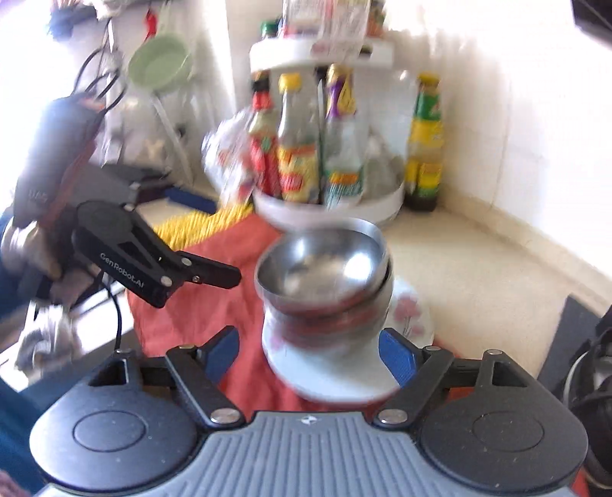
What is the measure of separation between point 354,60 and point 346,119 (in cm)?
9.3

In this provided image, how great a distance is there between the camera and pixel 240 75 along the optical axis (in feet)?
1.614

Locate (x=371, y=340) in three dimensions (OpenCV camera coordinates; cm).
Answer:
(6.2, 7.4, 26.9)

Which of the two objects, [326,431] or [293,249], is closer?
[326,431]

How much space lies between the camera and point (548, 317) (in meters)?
0.298

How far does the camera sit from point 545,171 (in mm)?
335

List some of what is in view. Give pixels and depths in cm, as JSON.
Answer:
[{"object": "tall bottle", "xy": [424, 145], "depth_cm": 43.9}, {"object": "green bowl", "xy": [160, 63], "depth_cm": 48.5}]

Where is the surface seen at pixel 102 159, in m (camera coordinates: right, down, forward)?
(-0.527, -0.273, 0.560)

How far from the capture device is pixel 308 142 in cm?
39.9

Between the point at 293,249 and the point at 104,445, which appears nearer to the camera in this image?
the point at 104,445

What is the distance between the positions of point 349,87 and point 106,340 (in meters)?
0.488

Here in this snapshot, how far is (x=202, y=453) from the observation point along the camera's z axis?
0.043 m

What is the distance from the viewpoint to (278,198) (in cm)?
49.2

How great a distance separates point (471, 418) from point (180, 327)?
351 millimetres

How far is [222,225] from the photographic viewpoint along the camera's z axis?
0.498 meters

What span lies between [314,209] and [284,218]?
0.195 ft

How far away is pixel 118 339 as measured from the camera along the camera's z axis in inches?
12.71

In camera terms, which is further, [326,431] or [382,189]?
[382,189]
